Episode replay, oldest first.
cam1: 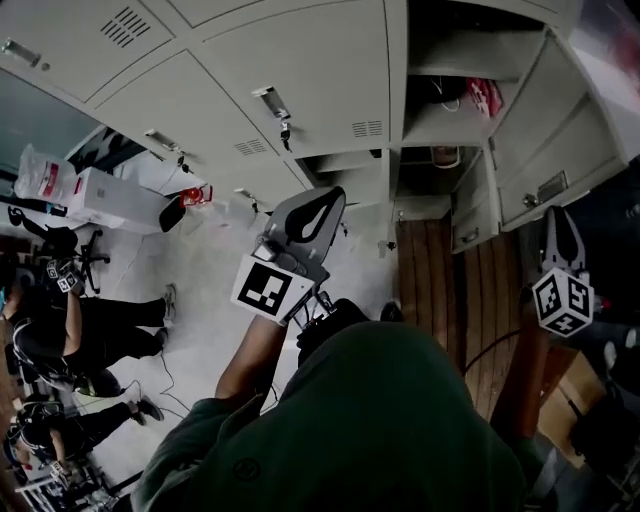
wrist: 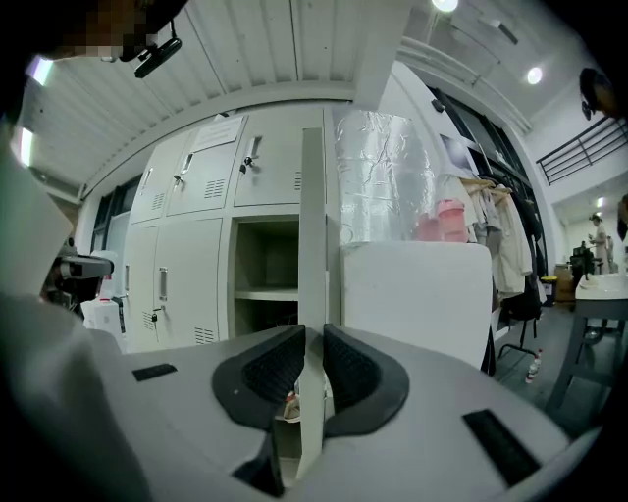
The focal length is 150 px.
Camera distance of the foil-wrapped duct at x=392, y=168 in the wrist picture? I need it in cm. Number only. 47.5
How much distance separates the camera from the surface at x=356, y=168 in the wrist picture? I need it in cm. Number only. 42.5
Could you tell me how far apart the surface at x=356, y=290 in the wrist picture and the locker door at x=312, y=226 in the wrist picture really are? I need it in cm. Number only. 21.8
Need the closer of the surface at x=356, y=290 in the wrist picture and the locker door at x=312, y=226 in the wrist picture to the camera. locker door at x=312, y=226 in the wrist picture
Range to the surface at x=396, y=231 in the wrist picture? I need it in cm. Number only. 43.4
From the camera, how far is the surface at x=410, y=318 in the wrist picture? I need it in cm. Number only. 28.4
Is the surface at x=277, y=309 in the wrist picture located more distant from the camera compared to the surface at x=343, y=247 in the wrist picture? yes
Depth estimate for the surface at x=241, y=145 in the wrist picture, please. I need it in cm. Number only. 41.0
